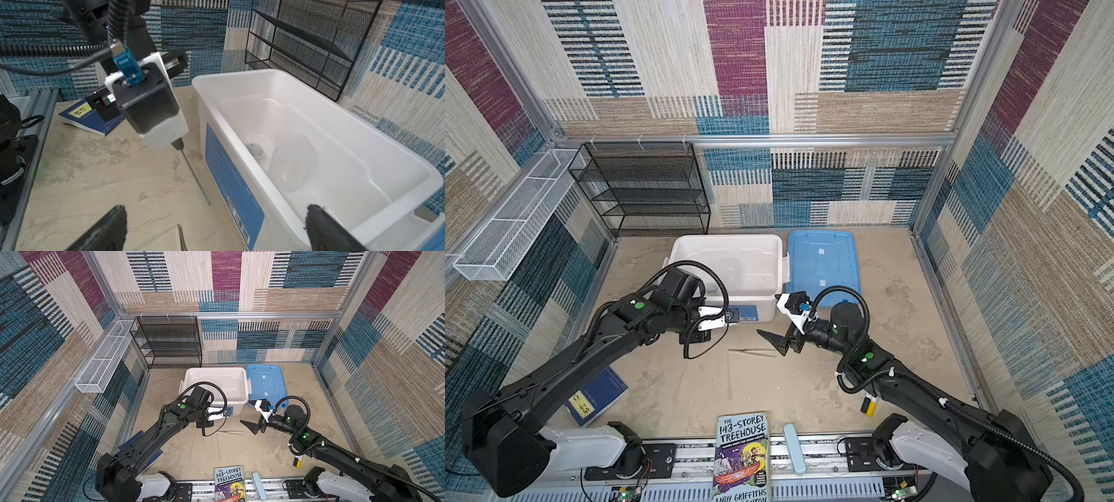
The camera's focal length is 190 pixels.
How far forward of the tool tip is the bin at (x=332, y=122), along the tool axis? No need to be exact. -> 272 mm
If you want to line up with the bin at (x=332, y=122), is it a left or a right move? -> right
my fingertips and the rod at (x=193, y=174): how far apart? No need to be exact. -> 328 mm
